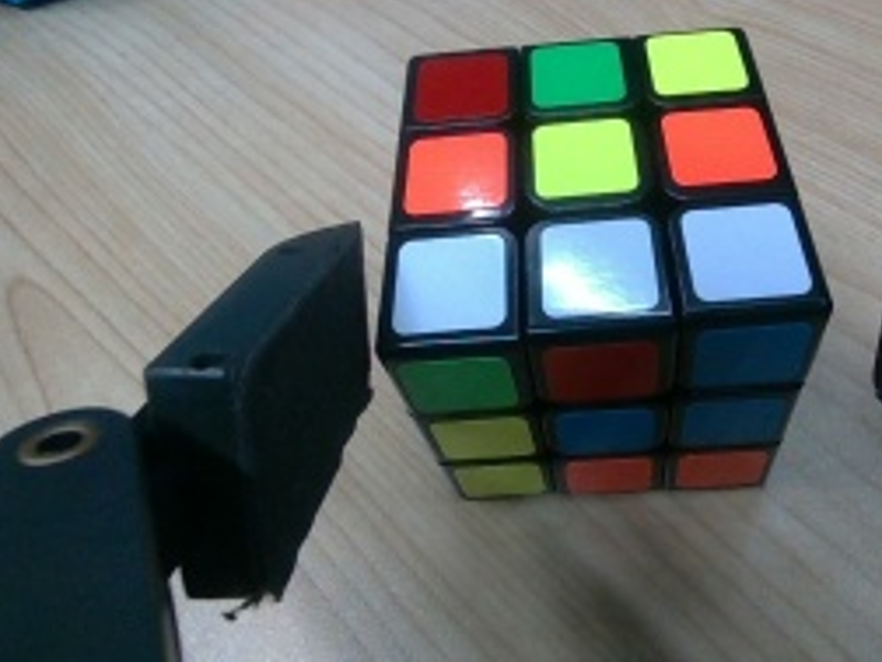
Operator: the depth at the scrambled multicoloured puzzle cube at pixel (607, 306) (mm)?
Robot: The scrambled multicoloured puzzle cube at pixel (607, 306) sits about 81mm away.
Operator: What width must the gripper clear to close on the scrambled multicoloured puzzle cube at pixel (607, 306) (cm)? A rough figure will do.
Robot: 5cm or so.
